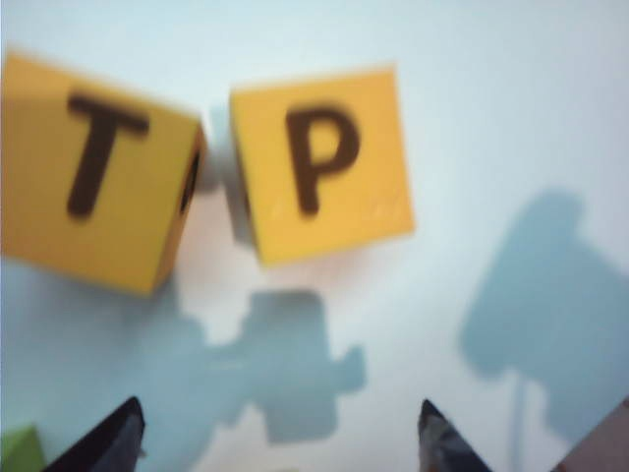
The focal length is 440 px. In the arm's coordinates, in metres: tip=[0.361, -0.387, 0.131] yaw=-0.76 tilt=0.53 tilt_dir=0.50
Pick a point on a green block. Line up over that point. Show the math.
Green block: at (23, 456)
Where the gripper would land: (261, 328)
Offset right in the picture ≈ -0.083 m
Offset up in the picture ≈ -0.042 m
Picture right, in the arm's axes = (cos(yaw), sin(yaw)) = (cos(-0.76), sin(-0.76)) = (0.725, -0.689)
Picture up, in the arm's axes = (-sin(yaw), cos(yaw)) = (0.689, 0.725)
Move = offset right × picture right + offset up × picture up = -0.083 × (0.725, -0.689) + (-0.042) × (0.689, 0.725) = (-0.089, 0.027) m
Target = tip + move = (0.361, -0.387) + (-0.089, 0.027) = (0.272, -0.360) m
Length of the move = √((-0.089)² + 0.027²) = 0.093 m
Already lined up (within 0.02 m)? 0.093 ≥ 0.02, so no
